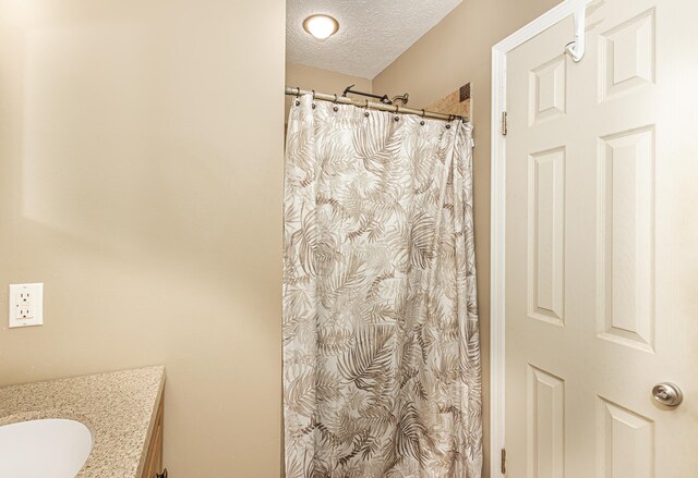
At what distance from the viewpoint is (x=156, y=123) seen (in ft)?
3.84

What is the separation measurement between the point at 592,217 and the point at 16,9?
6.33ft

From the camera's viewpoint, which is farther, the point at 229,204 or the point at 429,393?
the point at 429,393

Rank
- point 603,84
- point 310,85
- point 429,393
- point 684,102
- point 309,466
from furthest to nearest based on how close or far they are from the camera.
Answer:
1. point 310,85
2. point 429,393
3. point 309,466
4. point 603,84
5. point 684,102

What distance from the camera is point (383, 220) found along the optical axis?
174 centimetres

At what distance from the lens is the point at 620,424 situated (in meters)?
1.16

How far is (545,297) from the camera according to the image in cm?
143

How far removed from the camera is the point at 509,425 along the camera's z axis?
160 centimetres

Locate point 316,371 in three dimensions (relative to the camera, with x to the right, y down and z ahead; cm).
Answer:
(-15, 61, 162)

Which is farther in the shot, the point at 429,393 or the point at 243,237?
the point at 429,393

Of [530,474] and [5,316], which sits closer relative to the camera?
[5,316]

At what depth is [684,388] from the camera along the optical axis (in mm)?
1006

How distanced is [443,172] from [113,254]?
1.45 meters

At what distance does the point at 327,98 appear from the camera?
1628 millimetres

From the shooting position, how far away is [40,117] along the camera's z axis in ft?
3.45

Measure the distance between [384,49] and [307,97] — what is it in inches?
45.7

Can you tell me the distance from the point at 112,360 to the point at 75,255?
35 centimetres

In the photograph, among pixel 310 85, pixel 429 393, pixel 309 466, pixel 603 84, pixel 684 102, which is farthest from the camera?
pixel 310 85

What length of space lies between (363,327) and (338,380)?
0.89ft

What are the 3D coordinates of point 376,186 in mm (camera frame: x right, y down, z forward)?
(135, -255, 1729)

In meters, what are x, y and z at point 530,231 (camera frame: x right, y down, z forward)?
(0.77, -0.03, 1.50)

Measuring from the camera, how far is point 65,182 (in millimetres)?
1080

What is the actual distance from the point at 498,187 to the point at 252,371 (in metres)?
1.32
